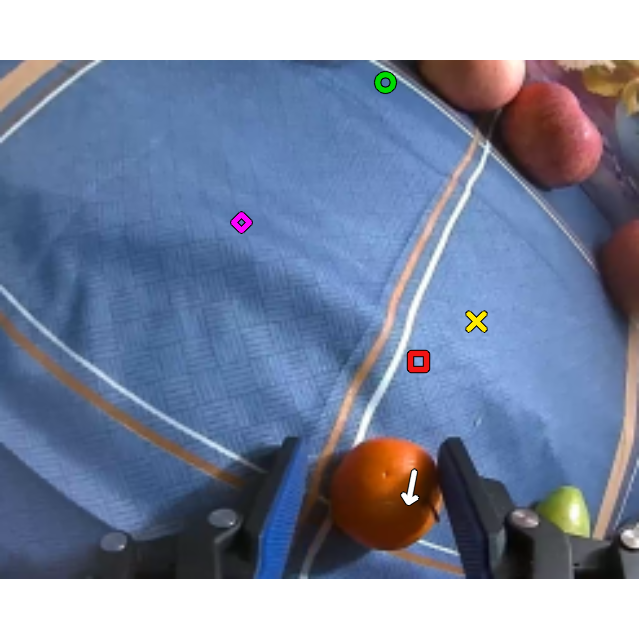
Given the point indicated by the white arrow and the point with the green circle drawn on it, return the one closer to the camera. the point indicated by the white arrow
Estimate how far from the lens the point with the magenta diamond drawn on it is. 13.7 cm
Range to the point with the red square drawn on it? 15.0 cm
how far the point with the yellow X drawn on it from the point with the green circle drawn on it 15.0 cm
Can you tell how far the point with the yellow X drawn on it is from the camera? 16.8 cm
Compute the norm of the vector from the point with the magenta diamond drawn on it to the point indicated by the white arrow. 11.2 cm
